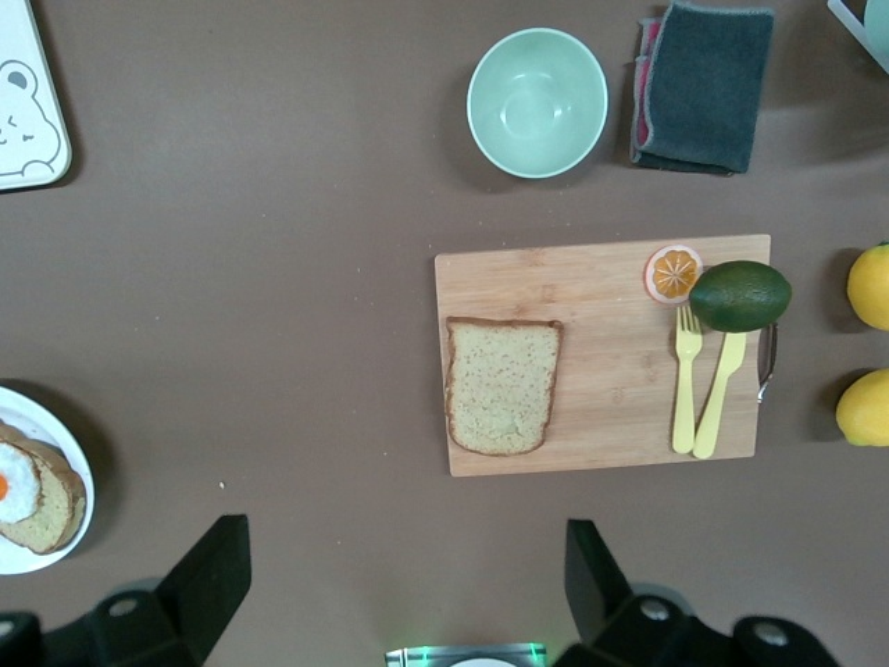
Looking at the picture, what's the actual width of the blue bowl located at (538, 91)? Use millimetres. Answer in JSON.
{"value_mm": 120}
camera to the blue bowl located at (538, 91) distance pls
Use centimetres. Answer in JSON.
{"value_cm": 49.1}
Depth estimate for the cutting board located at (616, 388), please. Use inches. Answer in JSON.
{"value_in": 22.0}
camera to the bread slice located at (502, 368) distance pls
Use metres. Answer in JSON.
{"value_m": 0.554}
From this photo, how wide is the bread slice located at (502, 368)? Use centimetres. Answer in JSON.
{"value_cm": 11.1}
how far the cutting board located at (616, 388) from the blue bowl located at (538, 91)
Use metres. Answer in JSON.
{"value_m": 0.301}
